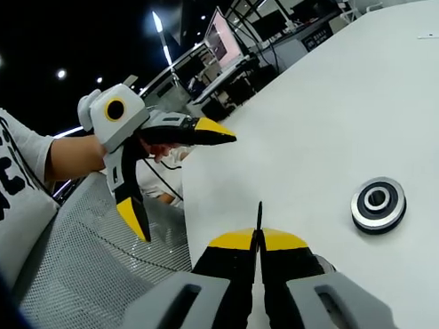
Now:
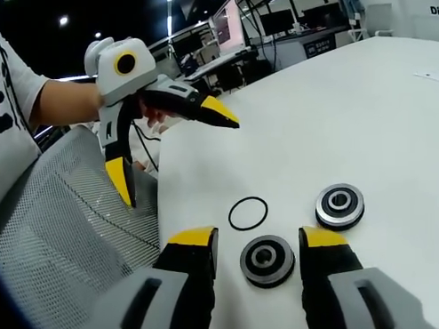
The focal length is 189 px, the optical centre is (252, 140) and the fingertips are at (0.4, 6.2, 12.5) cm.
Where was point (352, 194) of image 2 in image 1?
[390, 188]
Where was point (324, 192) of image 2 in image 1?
[358, 192]
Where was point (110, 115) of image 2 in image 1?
[114, 160]
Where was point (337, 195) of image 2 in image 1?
[373, 193]
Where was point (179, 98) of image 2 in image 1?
[174, 128]
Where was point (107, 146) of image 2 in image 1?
[115, 190]
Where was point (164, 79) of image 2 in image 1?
[157, 114]
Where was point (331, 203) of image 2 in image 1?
[368, 203]
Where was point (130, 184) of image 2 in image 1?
[142, 221]
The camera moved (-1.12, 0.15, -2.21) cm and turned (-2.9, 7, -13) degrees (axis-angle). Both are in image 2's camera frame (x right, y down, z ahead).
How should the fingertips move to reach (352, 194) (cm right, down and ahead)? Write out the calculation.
Match in image 1: (390, 188)
Lens distortion: too large to triangulate
Depth ~ 14.1 cm
Right of the camera ~ 8.5 cm
Down from the camera ~ 4.6 cm
Offset = (right, down, depth) - fingertips = (8.5, 4.6, 14.1) - (0.4, 6.2, 12.5) = (8.1, -1.6, 1.6) cm
Is that point where the fingertips would close? no
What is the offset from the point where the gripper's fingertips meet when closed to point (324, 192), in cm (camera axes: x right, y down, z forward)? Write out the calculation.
Match in image 1: (358, 192)
Lens distortion: too large to triangulate
Depth ~ 15.5 cm
Right of the camera ~ 6.4 cm
Down from the camera ~ 4.6 cm
Offset = (right, down, depth) - fingertips = (6.4, 4.6, 15.5) - (0.4, 6.2, 12.5) = (6.0, -1.6, 3.0) cm
Is that point where the fingertips would close? no
